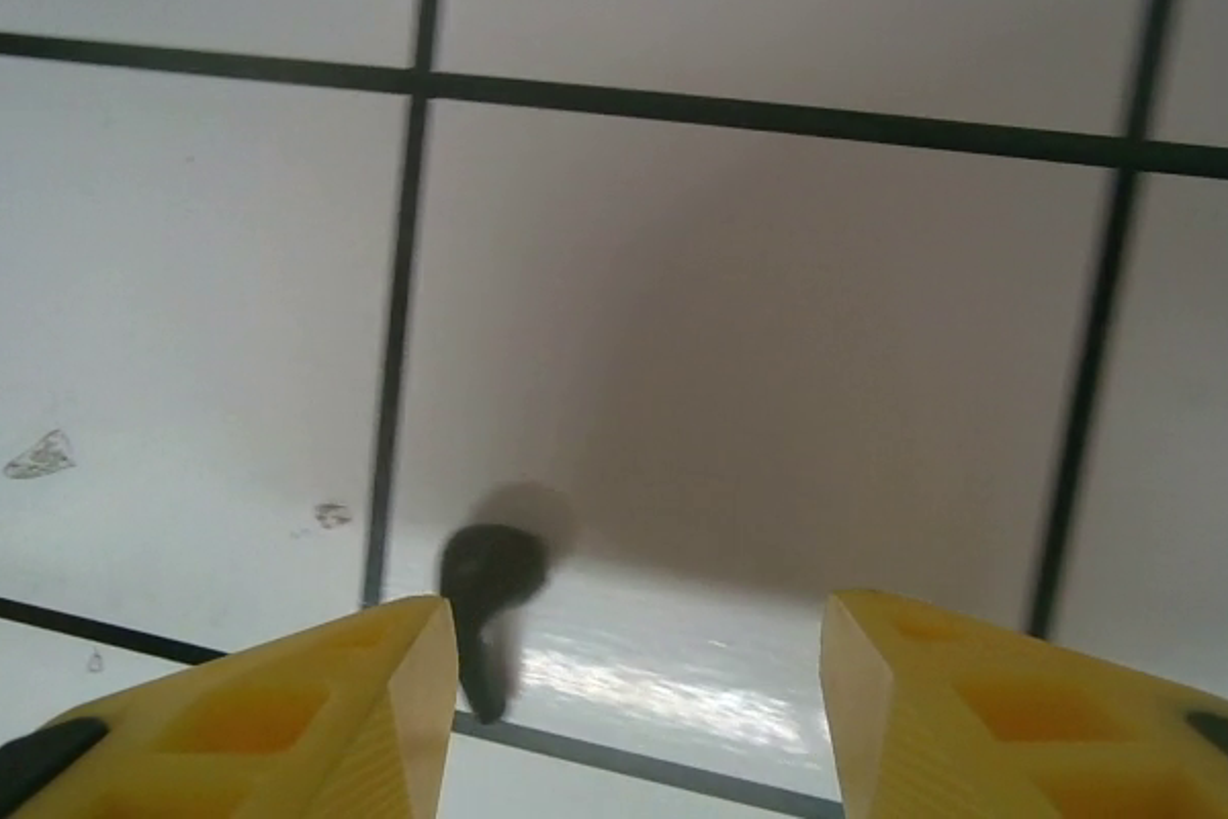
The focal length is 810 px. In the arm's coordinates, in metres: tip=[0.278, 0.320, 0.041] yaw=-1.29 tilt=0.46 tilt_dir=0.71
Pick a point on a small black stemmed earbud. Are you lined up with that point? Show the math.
Small black stemmed earbud: pixel (488, 584)
Spot straight below the gripper: (675, 556)
Gap right in the image ≈ -0.028 m
Gap up in the image ≈ -0.003 m
Image right, in the arm's axes = (cos(yaw), sin(yaw)) = (cos(-1.29), sin(-1.29)) = (0.277, -0.961)
Image up, in the arm's axes = (-sin(yaw), cos(yaw)) = (0.961, 0.277)
Move = gap right · image right + gap up · image up = -0.028 · (0.277, -0.961) + (-0.003) · (0.961, 0.277) = (-0.011, 0.026) m
Target = tip + move = (0.278, 0.320) + (-0.011, 0.026) = (0.267, 0.346) m
Distance to move = √((-0.011)² + 0.026²) = 0.028 m
Lined up (within 0.02 m)? 0.028 ≥ 0.02, so no
